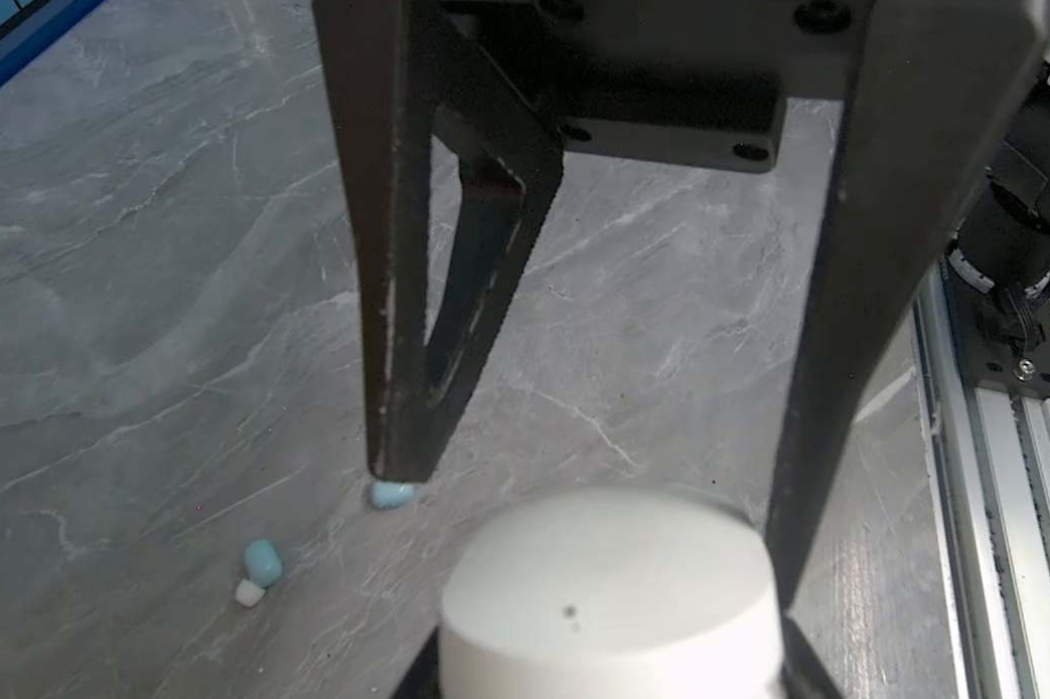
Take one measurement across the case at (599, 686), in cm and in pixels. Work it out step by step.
Real size: about 3.7 cm
Edge pixels: (440, 686), (781, 686)
Apparent size = 781 - 440 = 341 px
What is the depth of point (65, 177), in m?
0.478
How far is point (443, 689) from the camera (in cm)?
7.6
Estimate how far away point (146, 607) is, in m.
0.319
